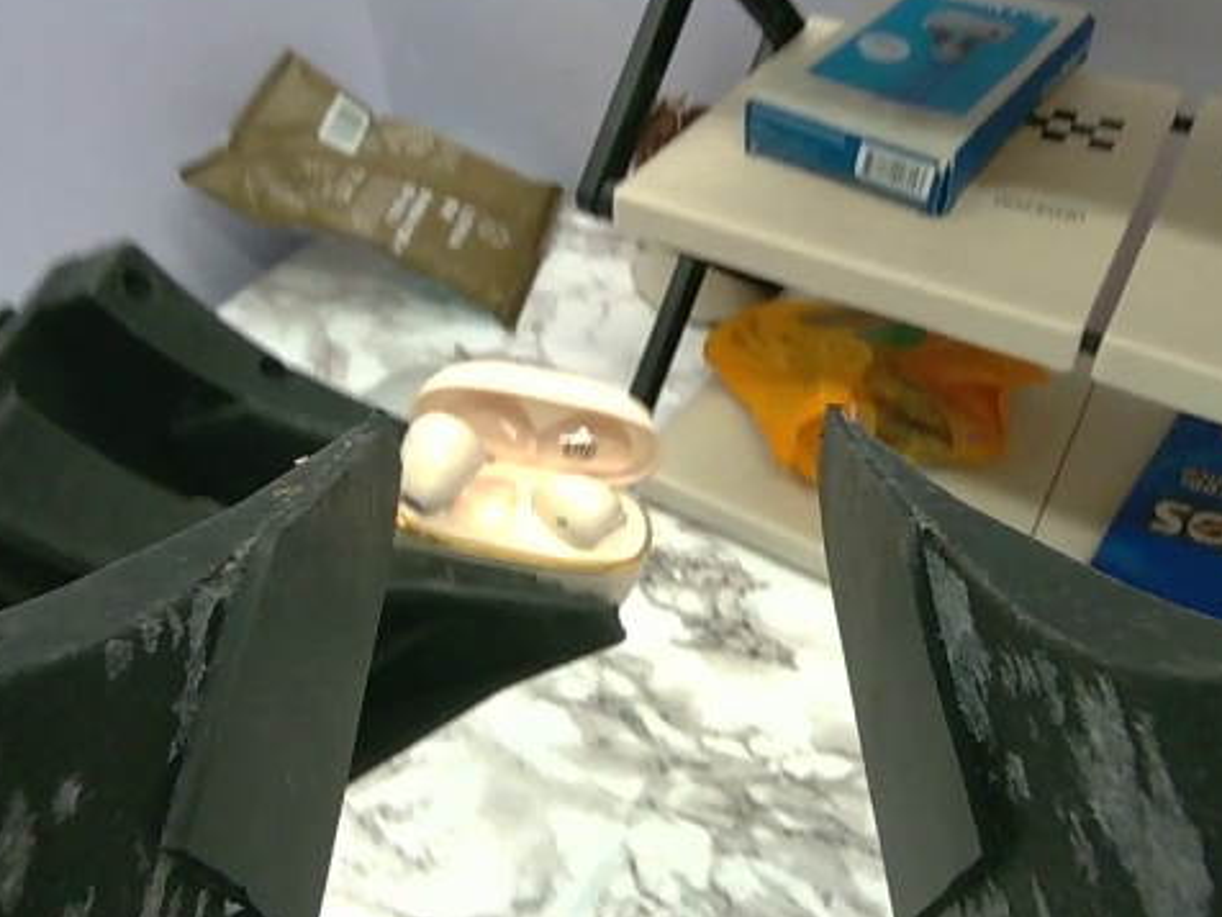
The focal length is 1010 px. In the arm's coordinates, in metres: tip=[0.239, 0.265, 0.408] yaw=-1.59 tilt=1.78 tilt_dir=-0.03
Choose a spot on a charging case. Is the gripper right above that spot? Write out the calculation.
Charging case: at (545, 425)
Going straight down, the gripper lands at: (651, 909)
Offset right in the picture ~ -0.017 m
Offset up in the picture ~ 0.047 m
Picture right, in the arm's axes = (cos(yaw), sin(yaw)) = (cos(-1.59), sin(-1.59)) = (-0.019, -1.000)
Picture up, in the arm's axes = (-sin(yaw), cos(yaw)) = (1.000, -0.019)
Move = offset right * picture right + offset up * picture up = -0.017 * (-0.019, -1.000) + 0.047 * (1.000, -0.019) = (0.047, 0.016) m
Goal = tip + move = (0.239, 0.265) + (0.047, 0.016) = (0.286, 0.281) m
Distance to move = sqrt(0.047**2 + 0.016**2) = 0.050 m
Lined up (within 0.02 m)? 0.050 >= 0.02, so no
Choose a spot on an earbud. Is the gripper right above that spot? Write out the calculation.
Earbud: at (573, 504)
Going straight down, the gripper lands at: (651, 909)
Offset right in the picture ~ -0.011 m
Offset up in the picture ~ 0.030 m
Picture right, in the arm's axes = (cos(yaw), sin(yaw)) = (cos(-1.59), sin(-1.59)) = (-0.019, -1.000)
Picture up, in the arm's axes = (-sin(yaw), cos(yaw)) = (1.000, -0.019)
Move = offset right * picture right + offset up * picture up = -0.011 * (-0.019, -1.000) + 0.030 * (1.000, -0.019) = (0.030, 0.010) m
Goal = tip + move = (0.239, 0.265) + (0.030, 0.010) = (0.269, 0.275) m
Distance to move = sqrt(0.030**2 + 0.010**2) = 0.032 m
Lined up (within 0.02 m)? 0.032 >= 0.02, so no
